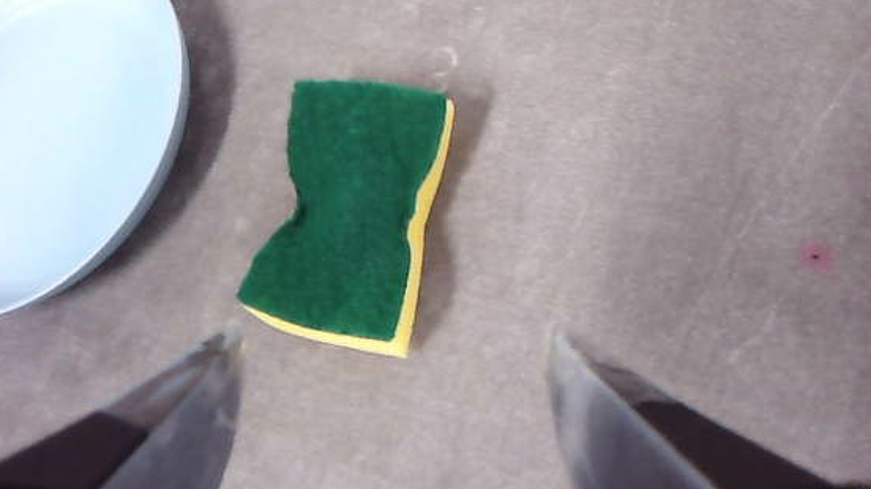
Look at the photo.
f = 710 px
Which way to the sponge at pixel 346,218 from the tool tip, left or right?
left
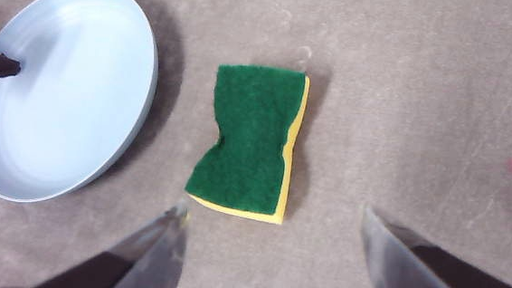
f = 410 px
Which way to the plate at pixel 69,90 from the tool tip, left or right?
left
